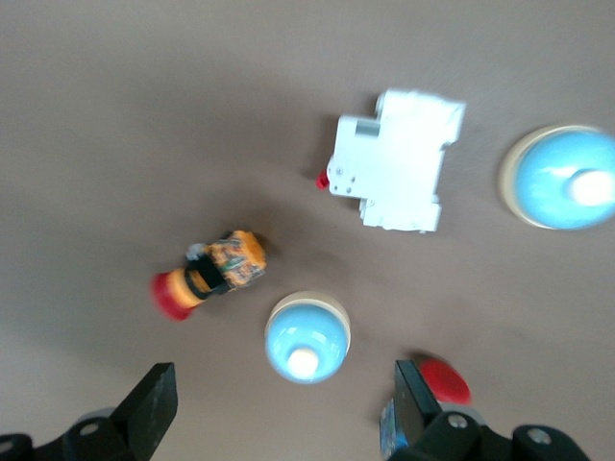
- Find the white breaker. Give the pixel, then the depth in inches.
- (396,161), 8.3 inches
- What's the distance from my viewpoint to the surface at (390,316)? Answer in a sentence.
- From the lens, the surface at (390,316) is about 11.0 inches away.
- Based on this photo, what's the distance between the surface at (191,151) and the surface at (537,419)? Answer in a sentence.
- Taking depth into account, the surface at (191,151) and the surface at (537,419) are 13.2 inches apart.
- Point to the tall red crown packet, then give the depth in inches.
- No tall red crown packet in view, so I can't say.
